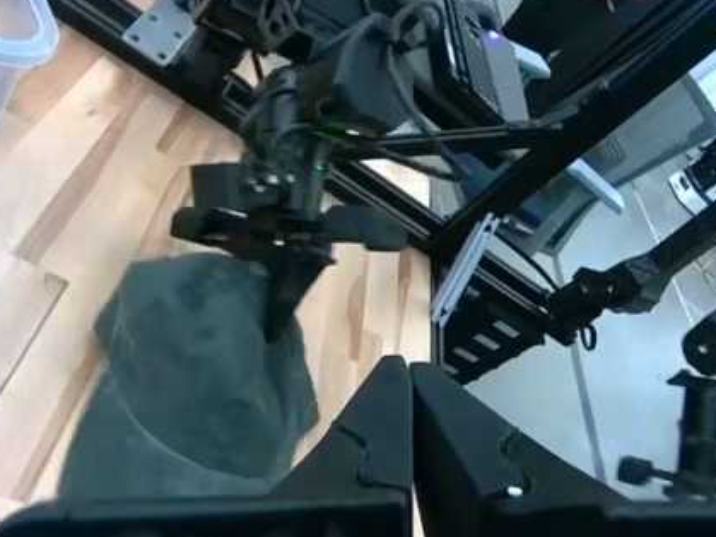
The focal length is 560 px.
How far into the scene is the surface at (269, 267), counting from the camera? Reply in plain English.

It's roughly 42.5cm from the lens.

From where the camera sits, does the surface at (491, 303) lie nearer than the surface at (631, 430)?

yes

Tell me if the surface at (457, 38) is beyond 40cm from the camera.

yes

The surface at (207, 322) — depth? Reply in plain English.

About 40.9cm.

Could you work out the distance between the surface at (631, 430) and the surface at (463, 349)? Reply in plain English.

Close to 228.8cm.

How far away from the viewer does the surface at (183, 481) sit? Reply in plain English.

37.3cm.

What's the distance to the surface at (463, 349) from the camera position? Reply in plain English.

I'd say 87.3cm.

